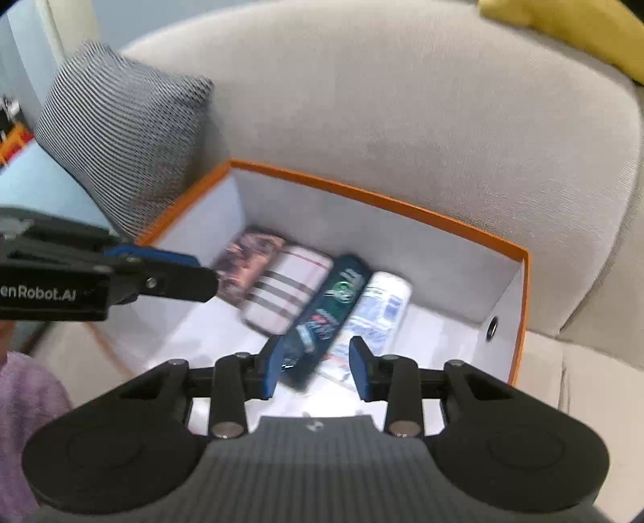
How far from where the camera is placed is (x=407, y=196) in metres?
0.281

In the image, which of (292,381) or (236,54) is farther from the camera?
(236,54)

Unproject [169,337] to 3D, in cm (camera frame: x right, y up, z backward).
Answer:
(-16.3, -7.3, -29.5)

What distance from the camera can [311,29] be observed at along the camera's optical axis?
23.9 centimetres

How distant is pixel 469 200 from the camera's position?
253 millimetres

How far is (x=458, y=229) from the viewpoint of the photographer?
20.9 cm

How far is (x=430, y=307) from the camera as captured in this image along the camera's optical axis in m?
0.290

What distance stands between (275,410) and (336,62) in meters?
0.329

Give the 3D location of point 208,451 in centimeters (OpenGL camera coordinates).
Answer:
(-2.1, -3.5, -4.8)

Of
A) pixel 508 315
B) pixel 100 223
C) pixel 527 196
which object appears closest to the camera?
pixel 508 315

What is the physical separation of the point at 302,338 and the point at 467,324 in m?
0.161

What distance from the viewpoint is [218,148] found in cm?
35.4

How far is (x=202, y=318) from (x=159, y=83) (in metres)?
0.279

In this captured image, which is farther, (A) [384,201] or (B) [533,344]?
(B) [533,344]

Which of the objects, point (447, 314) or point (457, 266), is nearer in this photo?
point (457, 266)

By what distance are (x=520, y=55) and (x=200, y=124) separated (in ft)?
1.131

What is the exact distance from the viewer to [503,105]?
197 millimetres

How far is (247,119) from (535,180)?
31.0 centimetres

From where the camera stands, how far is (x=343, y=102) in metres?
0.261

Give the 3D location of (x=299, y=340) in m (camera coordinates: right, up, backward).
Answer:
(-0.018, -0.060, -0.255)

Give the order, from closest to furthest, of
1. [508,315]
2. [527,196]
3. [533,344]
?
[508,315] → [527,196] → [533,344]

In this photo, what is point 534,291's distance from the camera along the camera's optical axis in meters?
0.263

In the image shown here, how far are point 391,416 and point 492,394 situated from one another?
0.031 m
